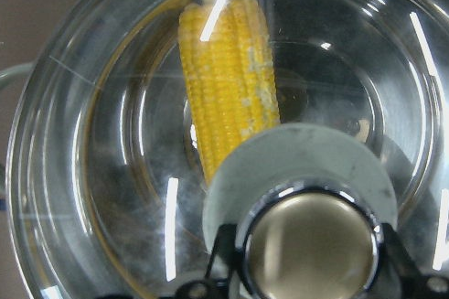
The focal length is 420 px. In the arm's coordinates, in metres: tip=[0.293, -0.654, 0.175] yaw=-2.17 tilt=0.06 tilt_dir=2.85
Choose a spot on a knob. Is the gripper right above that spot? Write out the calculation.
Knob: at (308, 245)
Where the gripper would land: (304, 249)
Gap right in the image ≈ -0.001 m
Gap up in the image ≈ 0.014 m
Image right, in the arm's axes = (cos(yaw), sin(yaw)) = (cos(-2.17), sin(-2.17)) = (-0.564, -0.826)
Image up, in the arm's axes = (-sin(yaw), cos(yaw)) = (0.826, -0.564)
Move = gap right × image right + gap up × image up = -0.001 × (-0.564, -0.826) + 0.014 × (0.826, -0.564) = (0.012, -0.007) m
New position = tip + move = (0.293, -0.654) + (0.012, -0.007) = (0.305, -0.661) m
Length of the move = √(0.012² + (-0.007)²) = 0.014 m
Lined up (within 0.02 m)? 0.014 < 0.02, so yes
